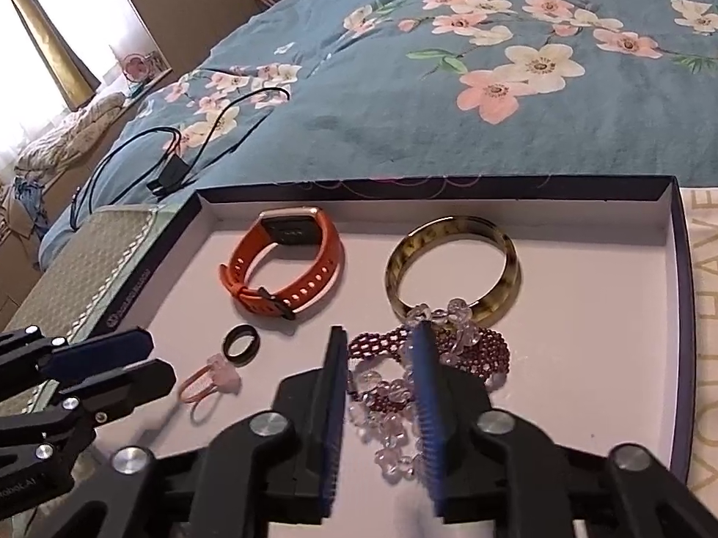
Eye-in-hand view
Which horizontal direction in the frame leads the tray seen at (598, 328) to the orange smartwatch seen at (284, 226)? Left
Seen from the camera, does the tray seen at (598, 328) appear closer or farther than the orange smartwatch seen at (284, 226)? Closer
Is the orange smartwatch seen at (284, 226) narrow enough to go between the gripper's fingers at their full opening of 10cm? Yes
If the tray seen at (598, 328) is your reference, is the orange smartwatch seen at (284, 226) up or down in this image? Up
